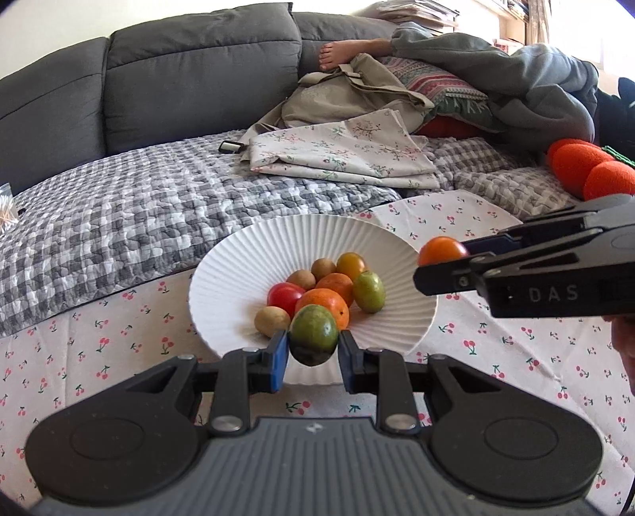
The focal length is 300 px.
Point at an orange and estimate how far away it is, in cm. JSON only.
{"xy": [322, 294], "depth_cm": 21.9}
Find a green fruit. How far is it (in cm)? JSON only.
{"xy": [314, 328], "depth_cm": 14.3}
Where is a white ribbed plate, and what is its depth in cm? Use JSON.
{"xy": [234, 276], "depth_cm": 27.3}
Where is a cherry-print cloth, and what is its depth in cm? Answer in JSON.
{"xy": [89, 366], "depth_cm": 20.9}
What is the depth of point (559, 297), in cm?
7.7
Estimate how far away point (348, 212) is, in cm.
38.6
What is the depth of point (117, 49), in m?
0.55
